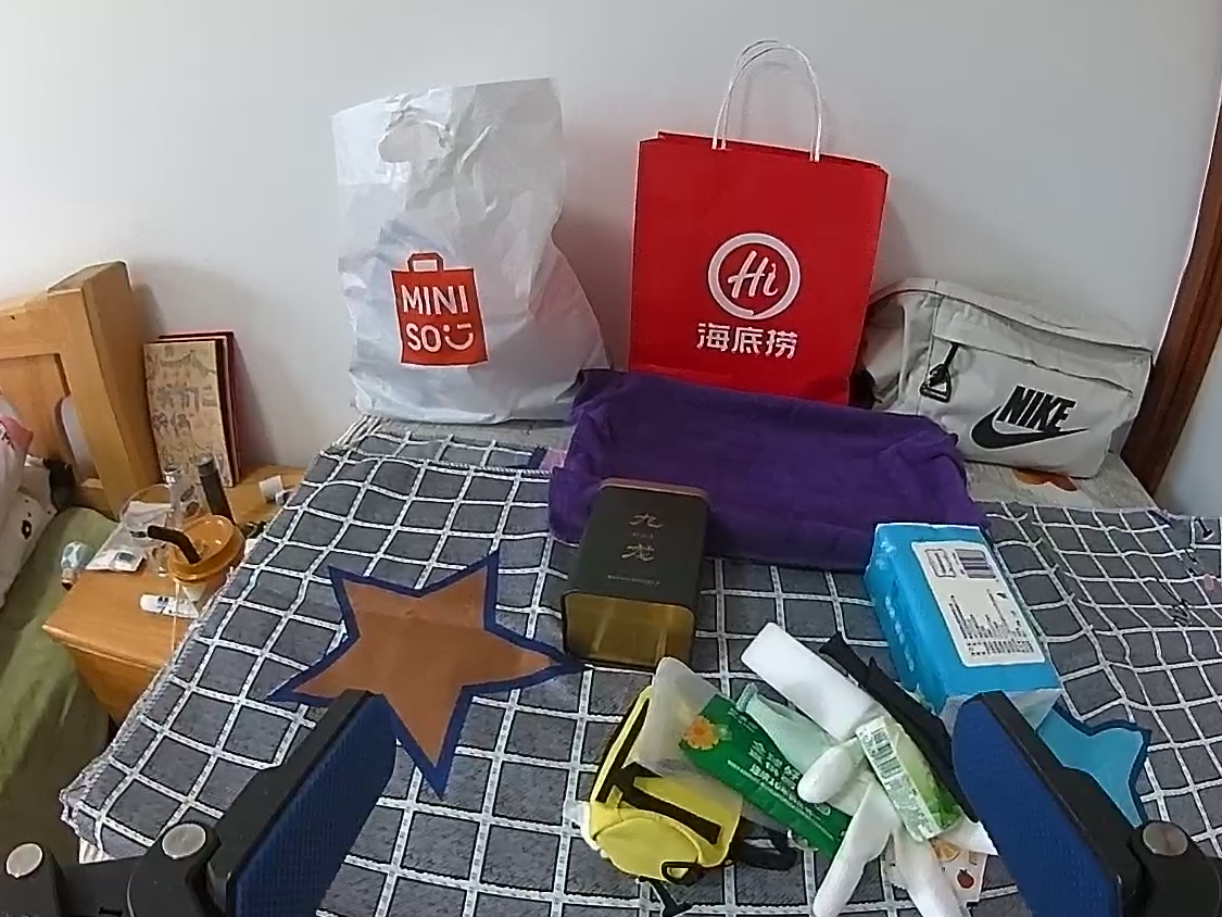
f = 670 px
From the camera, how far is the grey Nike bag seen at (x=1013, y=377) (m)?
From the viewpoint of this photo, the grey Nike bag seen at (x=1013, y=377) is 0.623 m away.
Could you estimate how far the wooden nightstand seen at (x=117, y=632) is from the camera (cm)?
The range from the camera to the wooden nightstand seen at (x=117, y=632) is 55.9 cm.
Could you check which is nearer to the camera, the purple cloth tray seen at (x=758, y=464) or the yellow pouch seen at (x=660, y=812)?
Comparing the purple cloth tray seen at (x=758, y=464) with the yellow pouch seen at (x=660, y=812), the nearer to the camera is the yellow pouch.
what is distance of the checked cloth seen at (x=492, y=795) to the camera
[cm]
Relative to the camera, the checked cloth seen at (x=492, y=795) sits at a depth of 32.8 cm.
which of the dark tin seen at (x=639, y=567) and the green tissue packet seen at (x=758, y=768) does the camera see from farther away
Comparing the green tissue packet seen at (x=758, y=768) and the dark tin seen at (x=639, y=567), the more distant object is the dark tin.
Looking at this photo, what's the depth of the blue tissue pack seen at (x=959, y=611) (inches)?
From the viewpoint of this photo, the blue tissue pack seen at (x=959, y=611) is 15.8 in away.
